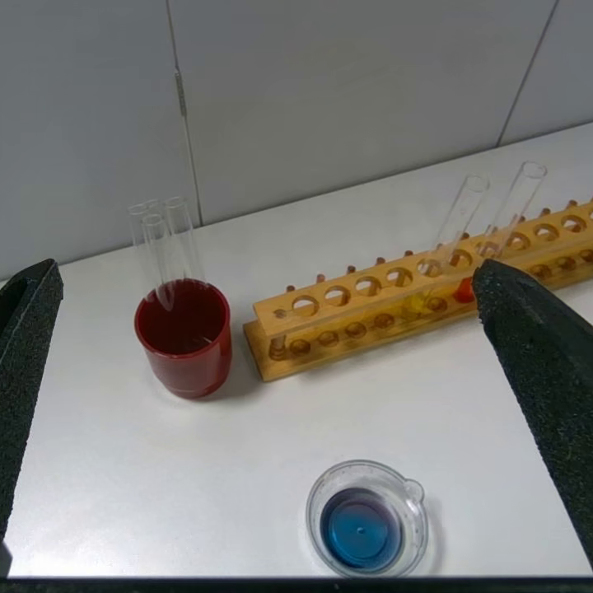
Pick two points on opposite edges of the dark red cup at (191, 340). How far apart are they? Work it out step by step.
Actual span ≈ 10.9 cm
Edges: (166, 284), (214, 391)
Apparent span = √((214 - 166)² + (391 - 284)²) = 117 px
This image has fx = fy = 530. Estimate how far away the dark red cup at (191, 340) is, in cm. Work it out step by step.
Distance from the camera = focal length × actual span / apparent span = 530 × 10.9 / 117 = 49.4 cm
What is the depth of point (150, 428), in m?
0.49
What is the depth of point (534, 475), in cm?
44.0
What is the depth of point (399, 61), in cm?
54.3
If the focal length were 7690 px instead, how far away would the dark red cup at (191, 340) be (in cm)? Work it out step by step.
Distance from the camera = focal length × actual span / apparent span = 7690 × 10.9 / 117 = 716.4 cm
